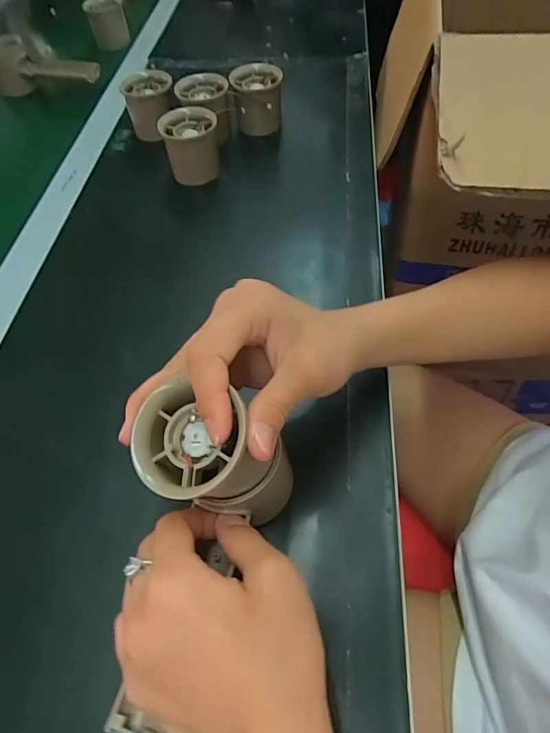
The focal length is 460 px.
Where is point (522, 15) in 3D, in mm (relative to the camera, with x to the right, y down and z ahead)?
(335, -475, 623)

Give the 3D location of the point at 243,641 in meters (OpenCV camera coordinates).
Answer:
(-0.012, 0.106, 0.177)

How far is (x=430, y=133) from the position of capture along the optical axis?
0.421 m

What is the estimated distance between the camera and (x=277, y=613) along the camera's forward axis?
0.602 ft

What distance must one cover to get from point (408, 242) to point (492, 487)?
0.267m

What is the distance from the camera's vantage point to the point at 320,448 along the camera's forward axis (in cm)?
31.3

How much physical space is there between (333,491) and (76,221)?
350 mm

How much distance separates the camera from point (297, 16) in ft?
2.252

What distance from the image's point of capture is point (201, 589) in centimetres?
18.3

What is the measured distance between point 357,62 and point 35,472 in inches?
24.31

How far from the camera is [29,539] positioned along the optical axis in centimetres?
29.3

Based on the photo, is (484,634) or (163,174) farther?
(163,174)

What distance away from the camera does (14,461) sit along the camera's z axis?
0.318 metres

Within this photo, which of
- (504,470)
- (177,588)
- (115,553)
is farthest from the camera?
(504,470)

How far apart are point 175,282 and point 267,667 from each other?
13.32 inches

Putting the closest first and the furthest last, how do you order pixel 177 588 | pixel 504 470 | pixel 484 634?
pixel 177 588 → pixel 484 634 → pixel 504 470

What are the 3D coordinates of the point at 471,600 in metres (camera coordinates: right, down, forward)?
(0.154, 0.184, 0.362)

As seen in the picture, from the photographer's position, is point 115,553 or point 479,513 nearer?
point 115,553

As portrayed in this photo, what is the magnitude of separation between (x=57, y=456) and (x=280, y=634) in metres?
0.225

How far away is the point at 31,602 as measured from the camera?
0.276m

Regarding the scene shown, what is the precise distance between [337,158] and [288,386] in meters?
0.399

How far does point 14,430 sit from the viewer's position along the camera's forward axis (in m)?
0.334
